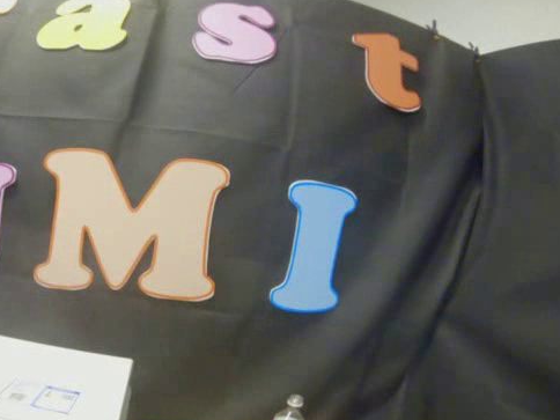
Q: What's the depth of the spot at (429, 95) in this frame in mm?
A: Roughly 1006 mm.
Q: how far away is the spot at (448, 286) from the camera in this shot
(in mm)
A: It's 927 mm away.
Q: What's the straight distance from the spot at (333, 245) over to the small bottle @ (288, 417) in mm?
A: Looks like 432 mm.
